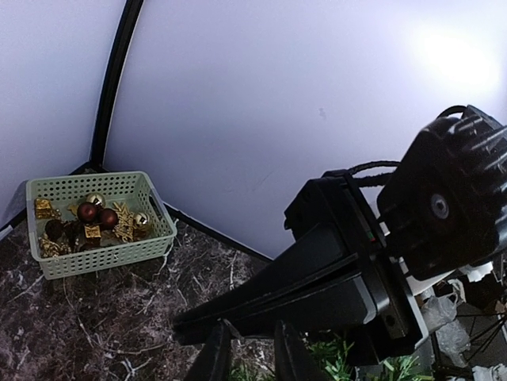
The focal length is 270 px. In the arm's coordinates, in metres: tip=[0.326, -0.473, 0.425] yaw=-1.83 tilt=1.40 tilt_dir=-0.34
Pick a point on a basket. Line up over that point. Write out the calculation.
Basket: pixel (104, 254)
Going straight down, the gripper lands: below the image
Offset right in the image ≈ -0.141 m
Offset up in the image ≈ 0.256 m
Image right, in the arm's axes = (cos(yaw), sin(yaw)) = (cos(-1.83), sin(-1.83)) = (-0.256, -0.967)
Image up, in the arm's axes = (-sin(yaw), cos(yaw)) = (0.967, -0.256)
Move = offset right × image right + offset up × image up = -0.141 × (-0.256, -0.967) + 0.256 × (0.967, -0.256) = (0.284, 0.071) m
New position = tip + move = (0.326, -0.473) + (0.284, 0.071) = (0.610, -0.402) m
Length of the move = √(0.284² + 0.071²) = 0.293 m
Already lined up (within 0.02 m)? 0.293 ≥ 0.02, so no
